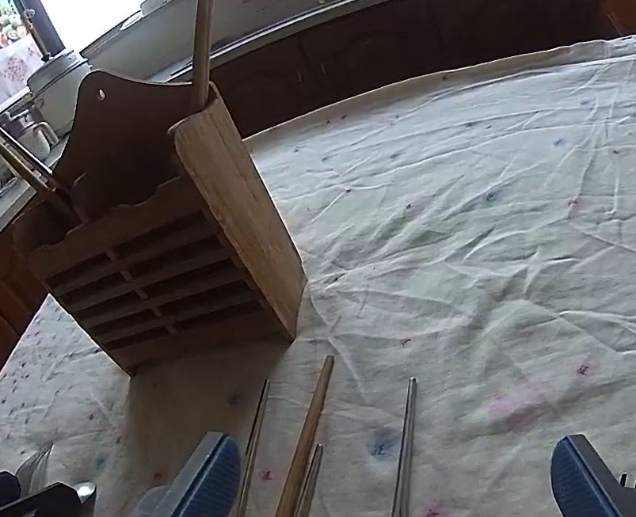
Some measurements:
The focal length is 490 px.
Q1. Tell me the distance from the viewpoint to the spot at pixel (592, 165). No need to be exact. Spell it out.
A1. two hundred eighty-nine millimetres

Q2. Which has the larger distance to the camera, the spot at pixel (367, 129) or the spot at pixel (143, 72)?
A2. the spot at pixel (143, 72)

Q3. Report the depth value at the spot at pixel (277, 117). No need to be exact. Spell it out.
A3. one thousand three hundred sixty-six millimetres

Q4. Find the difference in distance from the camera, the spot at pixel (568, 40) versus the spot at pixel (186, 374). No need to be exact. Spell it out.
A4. seven hundred twenty-six millimetres

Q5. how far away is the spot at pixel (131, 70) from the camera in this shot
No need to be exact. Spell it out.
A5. one thousand nine hundred thirty-five millimetres

